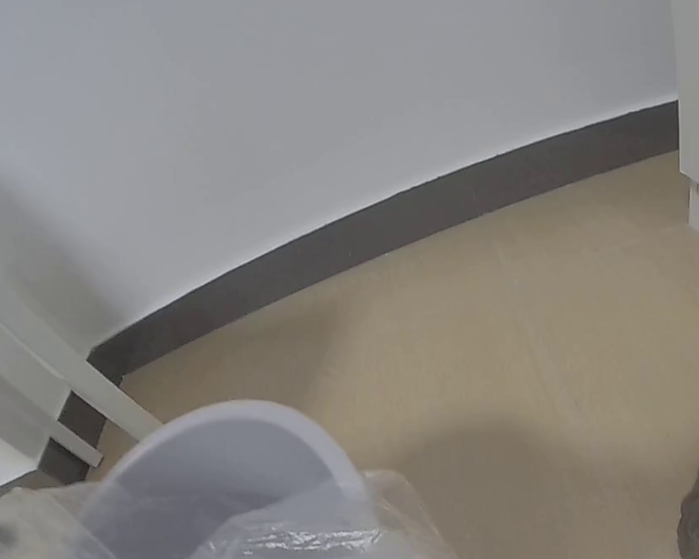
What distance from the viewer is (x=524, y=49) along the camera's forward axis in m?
0.572

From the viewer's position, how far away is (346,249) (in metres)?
0.755

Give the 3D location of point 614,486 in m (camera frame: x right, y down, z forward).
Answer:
(0.225, 0.172, 0.297)

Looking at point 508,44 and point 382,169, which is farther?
point 382,169

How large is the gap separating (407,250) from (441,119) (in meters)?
0.219

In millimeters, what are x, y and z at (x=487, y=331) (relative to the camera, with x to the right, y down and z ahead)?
(169, 61, 512)

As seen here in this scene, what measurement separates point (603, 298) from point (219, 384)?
0.591 meters

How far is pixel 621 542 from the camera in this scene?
0.847ft

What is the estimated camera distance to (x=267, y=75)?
1.980ft

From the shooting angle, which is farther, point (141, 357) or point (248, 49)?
point (141, 357)

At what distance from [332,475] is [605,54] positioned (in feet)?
2.293

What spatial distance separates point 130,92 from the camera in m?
0.606

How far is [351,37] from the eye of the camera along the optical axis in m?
0.576

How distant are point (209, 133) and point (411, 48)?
0.309 m

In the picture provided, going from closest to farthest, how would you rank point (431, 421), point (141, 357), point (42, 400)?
point (431, 421) → point (42, 400) → point (141, 357)

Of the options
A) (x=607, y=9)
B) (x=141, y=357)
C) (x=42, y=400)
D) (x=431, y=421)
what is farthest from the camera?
(x=141, y=357)

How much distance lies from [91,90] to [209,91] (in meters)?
0.180

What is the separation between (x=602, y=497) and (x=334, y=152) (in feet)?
1.892

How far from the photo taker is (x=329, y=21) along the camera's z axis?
564mm

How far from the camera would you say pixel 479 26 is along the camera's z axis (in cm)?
55.9

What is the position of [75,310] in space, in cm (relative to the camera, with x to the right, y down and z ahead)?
(-54.3, 4.0, 81.0)

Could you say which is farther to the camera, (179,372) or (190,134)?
(179,372)

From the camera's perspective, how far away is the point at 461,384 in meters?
0.469
